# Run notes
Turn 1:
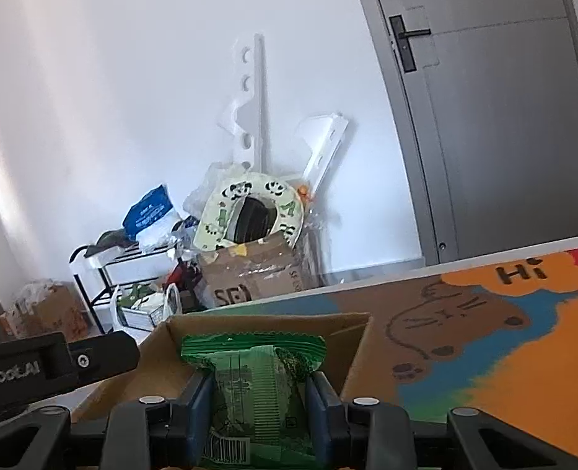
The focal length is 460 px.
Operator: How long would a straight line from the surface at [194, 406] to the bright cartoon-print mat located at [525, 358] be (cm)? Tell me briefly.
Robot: Roughly 31 centimeters in a straight line.
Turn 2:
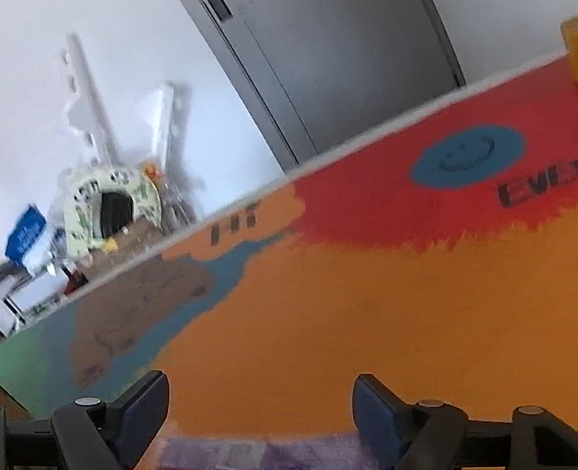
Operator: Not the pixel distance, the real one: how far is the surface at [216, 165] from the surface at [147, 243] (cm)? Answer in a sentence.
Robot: I get 45 centimeters.
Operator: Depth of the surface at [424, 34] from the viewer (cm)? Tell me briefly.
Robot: Roughly 170 centimeters.
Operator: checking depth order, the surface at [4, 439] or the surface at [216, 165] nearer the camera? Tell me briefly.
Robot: The surface at [4, 439], I think.
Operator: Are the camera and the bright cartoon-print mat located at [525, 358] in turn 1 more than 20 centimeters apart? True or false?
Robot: True.
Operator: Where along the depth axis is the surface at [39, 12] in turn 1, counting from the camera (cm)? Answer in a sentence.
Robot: The depth is 184 centimeters.
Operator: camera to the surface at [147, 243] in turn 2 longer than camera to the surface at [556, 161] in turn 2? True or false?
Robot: True.
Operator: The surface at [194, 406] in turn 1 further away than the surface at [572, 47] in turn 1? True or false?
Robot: False.
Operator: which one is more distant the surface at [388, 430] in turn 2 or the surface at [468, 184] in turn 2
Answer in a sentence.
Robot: It's the surface at [468, 184] in turn 2.
